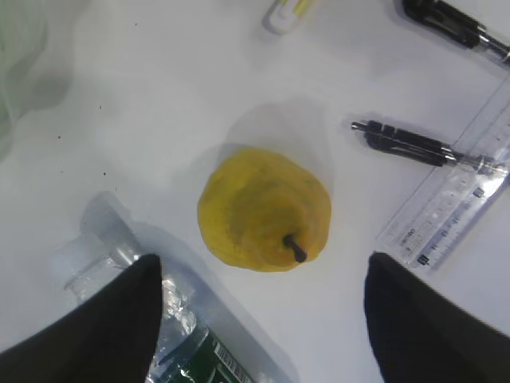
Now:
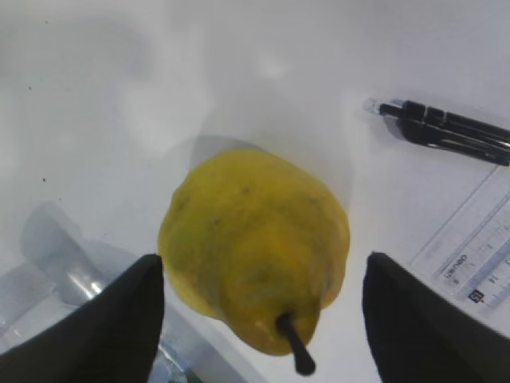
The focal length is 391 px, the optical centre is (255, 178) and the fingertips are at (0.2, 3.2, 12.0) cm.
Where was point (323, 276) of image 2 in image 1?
[312, 224]
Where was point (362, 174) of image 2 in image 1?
[340, 170]
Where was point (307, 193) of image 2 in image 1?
[302, 176]
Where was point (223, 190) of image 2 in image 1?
[246, 170]
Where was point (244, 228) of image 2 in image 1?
[262, 189]
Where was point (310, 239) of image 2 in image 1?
[304, 198]
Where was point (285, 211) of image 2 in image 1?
[288, 183]
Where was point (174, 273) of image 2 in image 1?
[211, 226]
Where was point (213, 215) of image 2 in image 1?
[240, 185]
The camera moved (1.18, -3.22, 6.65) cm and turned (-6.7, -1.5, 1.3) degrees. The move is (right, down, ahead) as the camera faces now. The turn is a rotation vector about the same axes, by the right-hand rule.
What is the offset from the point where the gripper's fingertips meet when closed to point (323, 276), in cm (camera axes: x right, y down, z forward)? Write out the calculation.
Same point in image 1: (312, 224)
Lens distortion: small
Without the rotation = (312, 224) rotated by (6.7, 1.5, -1.3) degrees = (323, 177)
Parallax in y = 177 - 276 = -99 px
Pixels from centre = 177 - 178 = -1 px
Depth = (focal length * move down - pixels from centre * move ahead) / parallax = (391 * (-3.22) - (-1) * 6.65) / (-99) = (-1259.02 - (-6.65)) / (-99) = -1252.37 / (-99) = 12.7 cm
Right of the camera = (x - centre x) * depth / focal length = (323 - 255) * 12.7 / 391 = 2.2 cm
Down from the camera = (y - centre y) * depth / focal length = (276 - 178) * 12.7 / 391 = 3.2 cm
From the fingertips = (right, down, depth) - fingertips = (2.2, 3.2, 12.7) - (0.2, 3.2, 12.0) = (2.0, 0.0, 0.7) cm
Between the fingers? maybe
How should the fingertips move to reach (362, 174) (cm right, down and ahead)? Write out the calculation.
Same point in image 1: (340, 170)
Lens distortion: small
Without the rotation = (340, 170) rotated by (6.7, 1.5, -1.3) degrees = (351, 122)
Parallax in y = 122 - 174 = -52 px
Pixels from centre = 122 - 178 = -56 px
Depth = (focal length * move down - pixels from centre * move ahead) / parallax = (391 * (-3.22) - (-56) * 6.65) / (-52) = (-1259.02 - (-372.4)) / (-52) = -886.62 / (-52) = 17.1 cm
Right of the camera = (x - centre x) * depth / focal length = (362 - 255) * 17.1 / 391 = 4.7 cm
Down from the camera = (y - centre y) * depth / focal length = (174 - 178) * 17.1 / 391 = -0.2 cm
From the fingertips = (right, down, depth) - fingertips = (4.7, -0.2, 17.1) - (0.2, 3.2, 12.0) = (4.5, -3.4, 5.1) cm
Between the fingers? no
